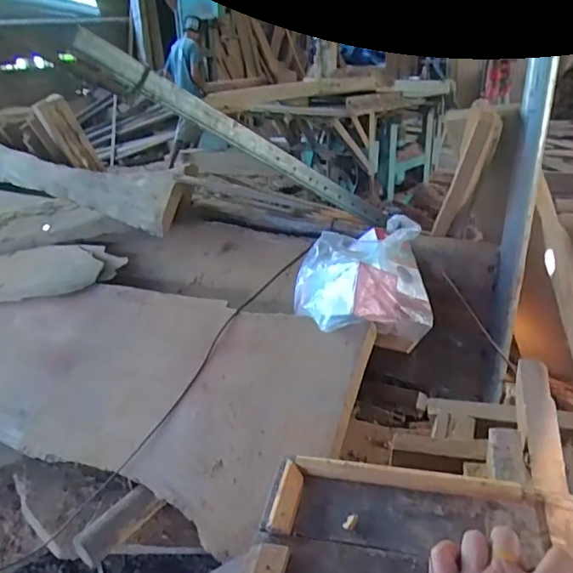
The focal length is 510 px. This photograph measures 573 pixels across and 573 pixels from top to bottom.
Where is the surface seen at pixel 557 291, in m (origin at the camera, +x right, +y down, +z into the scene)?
(0.766, 0.013, 1.450)

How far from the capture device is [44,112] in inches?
91.64

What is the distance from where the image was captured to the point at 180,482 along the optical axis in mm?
1078

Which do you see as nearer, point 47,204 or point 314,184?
point 314,184

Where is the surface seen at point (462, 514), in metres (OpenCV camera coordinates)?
(0.163, 0.212, 0.477)

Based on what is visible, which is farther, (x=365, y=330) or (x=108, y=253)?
(x=108, y=253)

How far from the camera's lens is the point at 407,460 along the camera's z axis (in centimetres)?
64.5

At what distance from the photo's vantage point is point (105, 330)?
1.398 metres

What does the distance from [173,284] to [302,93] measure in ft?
4.934

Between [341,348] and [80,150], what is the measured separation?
1932 millimetres

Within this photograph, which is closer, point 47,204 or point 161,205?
point 161,205

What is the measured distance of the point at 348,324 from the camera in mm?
1119

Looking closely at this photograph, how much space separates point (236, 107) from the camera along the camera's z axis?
7.797 feet

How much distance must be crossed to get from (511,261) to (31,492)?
4.542 ft

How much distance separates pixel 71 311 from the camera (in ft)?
5.344

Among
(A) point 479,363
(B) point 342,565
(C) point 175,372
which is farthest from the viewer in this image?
(A) point 479,363

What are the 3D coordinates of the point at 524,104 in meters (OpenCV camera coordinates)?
(0.541, -0.412, 1.163)

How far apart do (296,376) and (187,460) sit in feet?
0.952

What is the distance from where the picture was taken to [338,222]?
1.563 m

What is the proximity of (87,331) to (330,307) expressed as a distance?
719 mm

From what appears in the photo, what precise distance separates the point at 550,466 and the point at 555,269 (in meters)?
1.024

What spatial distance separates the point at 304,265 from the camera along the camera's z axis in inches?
49.12

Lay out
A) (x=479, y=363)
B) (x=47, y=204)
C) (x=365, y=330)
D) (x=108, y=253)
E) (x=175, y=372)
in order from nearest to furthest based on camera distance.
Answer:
(x=365, y=330) < (x=175, y=372) < (x=479, y=363) < (x=108, y=253) < (x=47, y=204)
